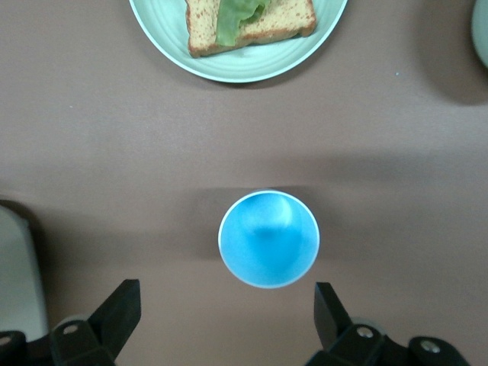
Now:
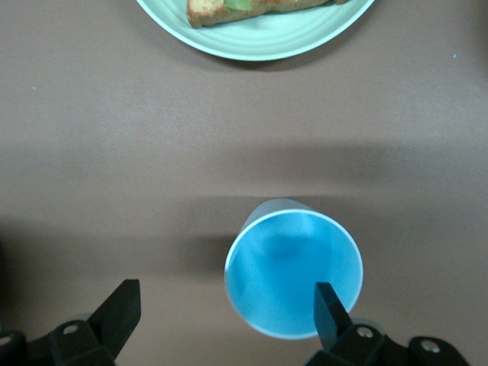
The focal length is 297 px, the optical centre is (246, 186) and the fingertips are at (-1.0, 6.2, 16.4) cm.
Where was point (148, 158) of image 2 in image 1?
[159, 159]
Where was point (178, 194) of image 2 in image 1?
[184, 187]
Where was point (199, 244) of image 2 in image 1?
[201, 228]
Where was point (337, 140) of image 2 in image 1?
[309, 142]
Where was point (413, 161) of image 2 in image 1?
[370, 156]
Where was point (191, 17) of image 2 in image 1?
[191, 51]
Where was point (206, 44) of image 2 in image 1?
[202, 70]
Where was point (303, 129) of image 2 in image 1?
[281, 133]
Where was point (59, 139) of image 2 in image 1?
[89, 146]
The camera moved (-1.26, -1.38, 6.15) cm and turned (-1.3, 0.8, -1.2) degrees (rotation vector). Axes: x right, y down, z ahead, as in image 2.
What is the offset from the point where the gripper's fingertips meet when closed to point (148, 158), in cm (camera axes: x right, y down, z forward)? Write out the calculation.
Same point in image 1: (159, 159)
Lens distortion: small
With the camera's turn undone = (159, 159) rotated by (1.3, -0.8, 1.2) degrees = (155, 150)
Parallax in y = 150 - 158 = -8 px, too small to triangulate
Depth by eye ≈ 23.9 cm
Right of the camera = (x - centre x) · depth / focal length = (148 - 246) · 23.9 / 297 = -7.9 cm
Down from the camera = (y - centre y) · depth / focal length = (158 - 186) · 23.9 / 297 = -2.3 cm
From the fingertips = (right, down, depth) - fingertips = (-7.9, -2.3, 23.9) - (-1.0, 6.2, 16.4) = (-6.9, -8.5, 7.5) cm
If I closed now, would that point be between the fingertips? no
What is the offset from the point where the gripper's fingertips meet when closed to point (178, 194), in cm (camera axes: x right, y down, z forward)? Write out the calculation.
Same point in image 1: (184, 187)
Lens distortion: small
With the camera's turn undone = (184, 187) rotated by (1.3, -0.8, 1.2) degrees = (180, 179)
Parallax in y = 179 - 194 = -15 px
Pixels from centre = 179 - 186 = -7 px
Depth = (focal length · move down - pixels from centre · move ahead) / parallax = (297 · (-1.38) - (-7) · 6.15) / (-15) = (-409.86 - (-43.05)) / (-15) = -366.81 / (-15) = 24.5 cm
Right of the camera = (x - centre x) · depth / focal length = (178 - 246) · 24.5 / 297 = -5.6 cm
Down from the camera = (y - centre y) · depth / focal length = (194 - 186) · 24.5 / 297 = 0.7 cm
From the fingertips = (right, down, depth) - fingertips = (-5.6, 0.7, 24.5) - (-1.0, 6.2, 16.4) = (-4.6, -5.5, 8.1) cm
If I closed now, would that point be between the fingertips? no
